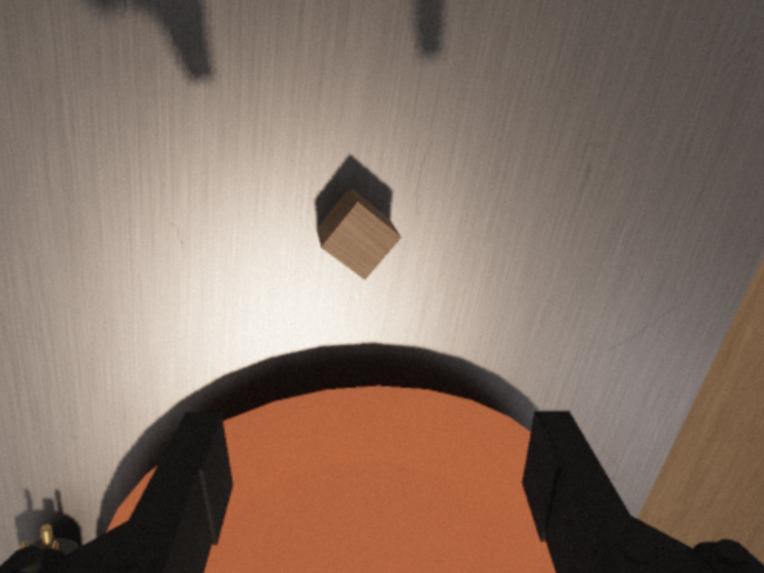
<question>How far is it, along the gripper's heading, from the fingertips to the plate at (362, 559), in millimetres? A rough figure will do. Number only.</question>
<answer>123</answer>
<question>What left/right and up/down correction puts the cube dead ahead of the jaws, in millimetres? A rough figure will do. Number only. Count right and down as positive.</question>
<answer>[-6, -11]</answer>
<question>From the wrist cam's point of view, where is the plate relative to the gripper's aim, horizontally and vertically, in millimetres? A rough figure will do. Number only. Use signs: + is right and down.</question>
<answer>[-8, 185]</answer>
